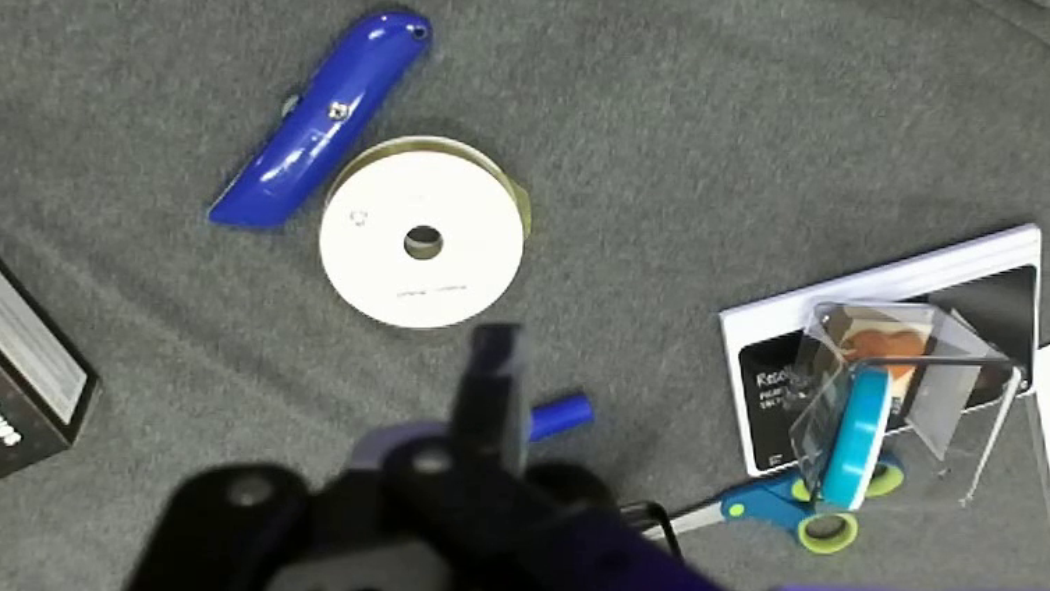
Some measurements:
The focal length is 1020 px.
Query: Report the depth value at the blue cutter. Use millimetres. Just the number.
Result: 485
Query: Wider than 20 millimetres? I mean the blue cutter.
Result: yep
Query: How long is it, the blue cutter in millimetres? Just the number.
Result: 136
